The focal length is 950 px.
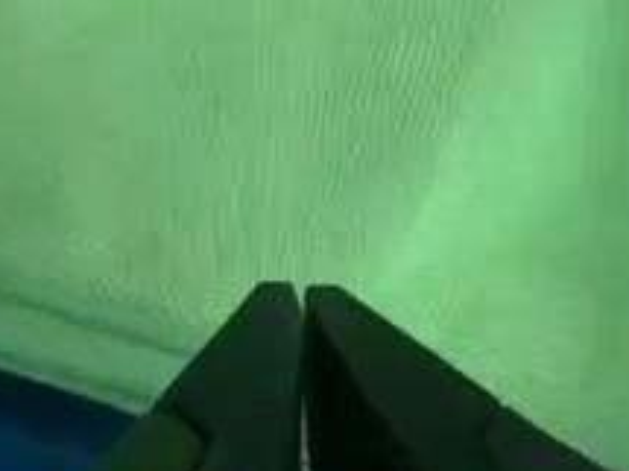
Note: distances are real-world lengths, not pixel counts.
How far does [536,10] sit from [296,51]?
39mm

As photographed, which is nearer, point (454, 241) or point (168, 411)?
point (168, 411)

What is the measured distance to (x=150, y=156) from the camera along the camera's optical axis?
0.152 m

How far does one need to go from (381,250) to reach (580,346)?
3.2 cm

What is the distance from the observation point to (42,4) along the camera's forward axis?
0.492ft

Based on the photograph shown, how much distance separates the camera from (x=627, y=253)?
0.458 ft

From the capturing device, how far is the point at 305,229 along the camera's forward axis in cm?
15.2

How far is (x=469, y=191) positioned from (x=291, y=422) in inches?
3.23

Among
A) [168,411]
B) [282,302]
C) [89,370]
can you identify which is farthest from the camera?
[89,370]

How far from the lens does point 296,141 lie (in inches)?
6.04

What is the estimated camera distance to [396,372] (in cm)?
8.3

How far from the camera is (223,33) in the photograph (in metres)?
0.154

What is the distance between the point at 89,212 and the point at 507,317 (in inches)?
2.58

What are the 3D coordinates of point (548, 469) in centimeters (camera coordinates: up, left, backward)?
(-1.6, -1.6, -6.8)

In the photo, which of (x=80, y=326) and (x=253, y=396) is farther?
(x=80, y=326)

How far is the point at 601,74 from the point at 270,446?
3.93 inches

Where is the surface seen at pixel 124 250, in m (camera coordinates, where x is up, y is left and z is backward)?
(-0.002, 0.031, -0.150)

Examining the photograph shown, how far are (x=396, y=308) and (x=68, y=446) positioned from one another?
5.7cm

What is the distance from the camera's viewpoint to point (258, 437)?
0.228ft

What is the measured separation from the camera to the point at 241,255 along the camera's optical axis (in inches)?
6.00

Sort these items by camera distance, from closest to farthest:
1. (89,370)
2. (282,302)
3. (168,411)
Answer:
1. (168,411)
2. (282,302)
3. (89,370)

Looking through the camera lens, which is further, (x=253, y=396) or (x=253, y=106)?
(x=253, y=106)

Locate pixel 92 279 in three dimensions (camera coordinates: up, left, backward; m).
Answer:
(-0.007, 0.035, -0.148)
